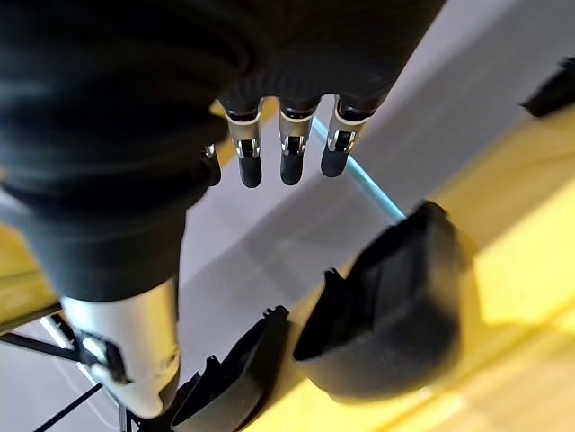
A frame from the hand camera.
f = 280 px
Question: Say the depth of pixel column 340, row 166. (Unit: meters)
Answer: 0.18 m

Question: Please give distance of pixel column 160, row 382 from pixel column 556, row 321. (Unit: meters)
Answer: 0.17 m

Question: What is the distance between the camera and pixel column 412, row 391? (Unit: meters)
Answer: 0.16 m

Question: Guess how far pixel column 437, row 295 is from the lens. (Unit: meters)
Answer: 0.15 m

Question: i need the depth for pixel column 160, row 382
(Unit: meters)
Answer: 0.09 m

